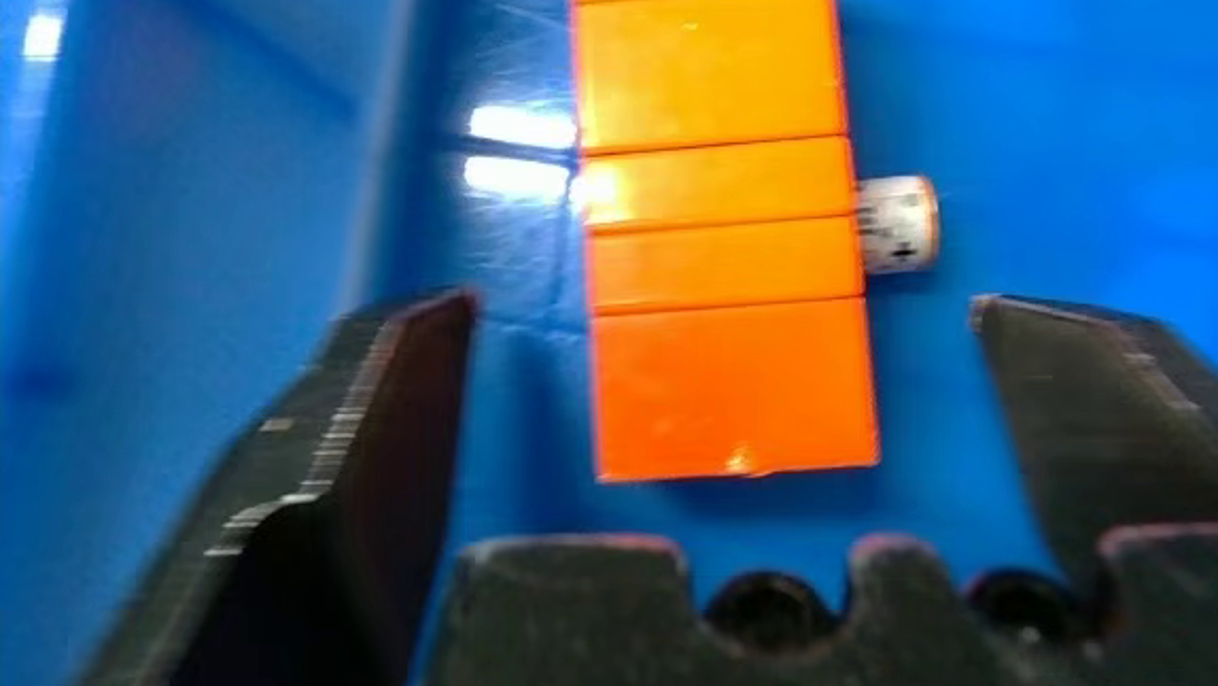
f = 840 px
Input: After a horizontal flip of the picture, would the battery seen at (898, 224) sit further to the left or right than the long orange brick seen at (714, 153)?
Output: left
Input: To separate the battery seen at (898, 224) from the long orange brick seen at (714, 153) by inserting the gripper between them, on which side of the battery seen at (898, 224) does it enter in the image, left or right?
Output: left
